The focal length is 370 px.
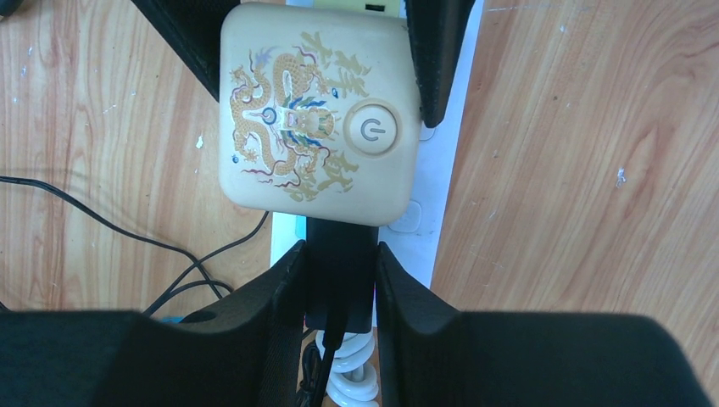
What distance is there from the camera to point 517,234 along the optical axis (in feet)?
0.648

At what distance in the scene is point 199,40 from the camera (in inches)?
3.70

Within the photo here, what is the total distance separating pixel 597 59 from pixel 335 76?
0.148 meters

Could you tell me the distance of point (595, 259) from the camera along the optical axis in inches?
7.85

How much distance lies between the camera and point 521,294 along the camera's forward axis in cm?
20.7

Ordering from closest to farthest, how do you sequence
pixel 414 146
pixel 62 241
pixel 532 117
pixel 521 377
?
pixel 521 377
pixel 414 146
pixel 532 117
pixel 62 241

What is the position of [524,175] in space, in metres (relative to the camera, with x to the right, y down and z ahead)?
(0.087, -0.014, 0.189)

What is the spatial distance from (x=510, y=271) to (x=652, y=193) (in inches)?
3.23

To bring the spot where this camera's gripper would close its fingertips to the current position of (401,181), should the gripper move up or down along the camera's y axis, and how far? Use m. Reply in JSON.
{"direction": "up", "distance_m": 0.025}

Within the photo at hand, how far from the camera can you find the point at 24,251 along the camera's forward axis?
0.213 meters

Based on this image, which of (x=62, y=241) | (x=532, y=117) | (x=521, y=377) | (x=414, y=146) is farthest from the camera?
(x=62, y=241)

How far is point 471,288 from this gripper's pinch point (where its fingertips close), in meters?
0.097

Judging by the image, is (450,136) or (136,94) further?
(136,94)

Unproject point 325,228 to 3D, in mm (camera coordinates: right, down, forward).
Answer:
(-11, 9, 126)

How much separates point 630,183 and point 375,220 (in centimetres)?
16.1

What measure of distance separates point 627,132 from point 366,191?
0.518 feet

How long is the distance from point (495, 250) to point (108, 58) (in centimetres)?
22.4

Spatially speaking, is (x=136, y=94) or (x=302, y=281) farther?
(x=136, y=94)

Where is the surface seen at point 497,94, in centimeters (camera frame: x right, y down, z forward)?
(6.9, -5.2, 17.8)

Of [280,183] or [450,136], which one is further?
[450,136]

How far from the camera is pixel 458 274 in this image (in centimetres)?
20.5

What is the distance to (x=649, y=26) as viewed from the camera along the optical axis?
167 mm

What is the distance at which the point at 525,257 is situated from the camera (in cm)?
20.1

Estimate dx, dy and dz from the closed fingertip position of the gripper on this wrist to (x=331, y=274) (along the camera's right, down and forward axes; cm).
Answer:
(-0.3, 0.6, -2.0)

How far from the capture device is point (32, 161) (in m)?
0.198

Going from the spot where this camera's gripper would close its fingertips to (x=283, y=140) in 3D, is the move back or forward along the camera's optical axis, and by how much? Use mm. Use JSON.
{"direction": "back", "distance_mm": 51}

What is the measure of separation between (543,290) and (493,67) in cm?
12.6
